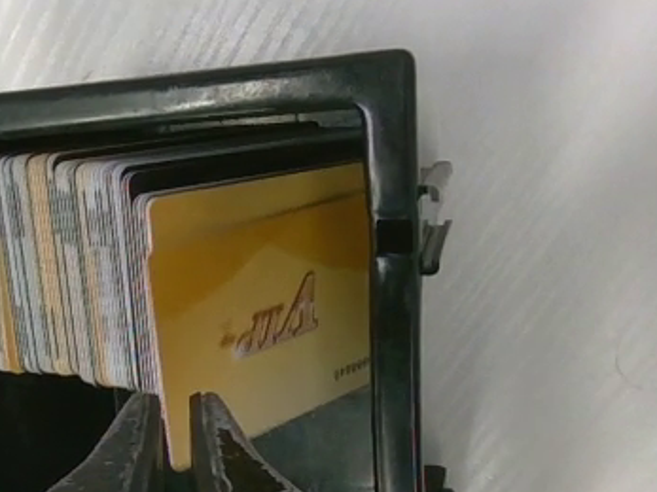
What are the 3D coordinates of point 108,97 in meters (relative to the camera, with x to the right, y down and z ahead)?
(-0.046, -0.031, 0.170)

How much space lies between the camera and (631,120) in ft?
0.741

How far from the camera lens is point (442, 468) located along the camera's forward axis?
0.253 m

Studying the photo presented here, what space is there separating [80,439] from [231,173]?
79 mm

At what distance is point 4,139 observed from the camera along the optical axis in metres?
0.180

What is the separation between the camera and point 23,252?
186 millimetres

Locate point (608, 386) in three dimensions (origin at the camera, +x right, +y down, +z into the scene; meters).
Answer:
(0.076, 0.040, 0.240)

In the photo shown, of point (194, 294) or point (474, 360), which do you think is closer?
point (194, 294)

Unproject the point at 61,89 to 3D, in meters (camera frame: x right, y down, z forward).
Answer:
(-0.058, -0.034, 0.173)

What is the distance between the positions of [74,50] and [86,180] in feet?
0.291

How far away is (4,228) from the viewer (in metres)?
0.185

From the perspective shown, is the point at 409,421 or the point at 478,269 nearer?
the point at 409,421

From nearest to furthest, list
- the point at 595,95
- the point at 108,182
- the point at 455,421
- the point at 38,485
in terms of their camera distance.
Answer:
the point at 108,182
the point at 38,485
the point at 595,95
the point at 455,421

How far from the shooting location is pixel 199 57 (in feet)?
0.796

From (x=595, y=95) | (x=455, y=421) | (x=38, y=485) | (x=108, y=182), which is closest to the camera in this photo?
(x=108, y=182)

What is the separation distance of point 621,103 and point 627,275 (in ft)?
0.147

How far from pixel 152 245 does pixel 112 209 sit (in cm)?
1.3

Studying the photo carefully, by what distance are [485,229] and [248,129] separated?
0.082 metres

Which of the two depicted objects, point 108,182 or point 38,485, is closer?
point 108,182

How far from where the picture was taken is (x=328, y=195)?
197mm

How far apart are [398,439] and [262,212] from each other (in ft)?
0.194

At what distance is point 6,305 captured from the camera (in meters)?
0.191

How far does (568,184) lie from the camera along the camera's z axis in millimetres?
231
